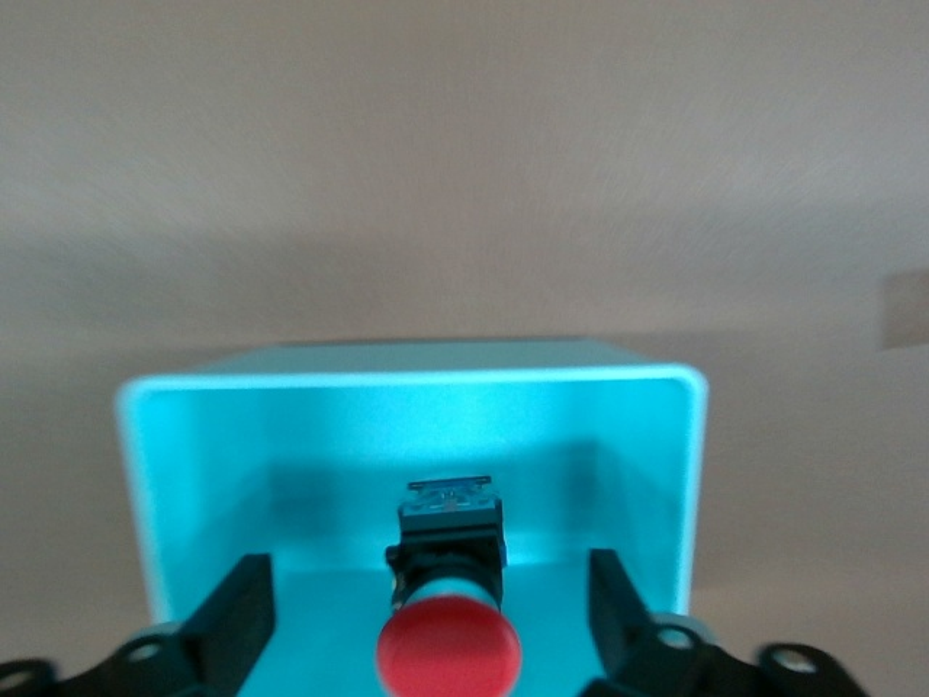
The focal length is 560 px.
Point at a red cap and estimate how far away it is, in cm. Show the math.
Location: (446, 645)
Opposite edges: (378, 646), (518, 646)
Size in the image = 518 − 378 = 140 px
Real size ≈ 3.6 cm
Depth = focal length × real size ÷ size in the image = 560 × 3.6 ÷ 140 = 14.4 cm
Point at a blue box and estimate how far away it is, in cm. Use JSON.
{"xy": [282, 450], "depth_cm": 21.6}
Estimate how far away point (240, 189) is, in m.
0.19
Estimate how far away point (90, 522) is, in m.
0.22
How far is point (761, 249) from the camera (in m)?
0.20
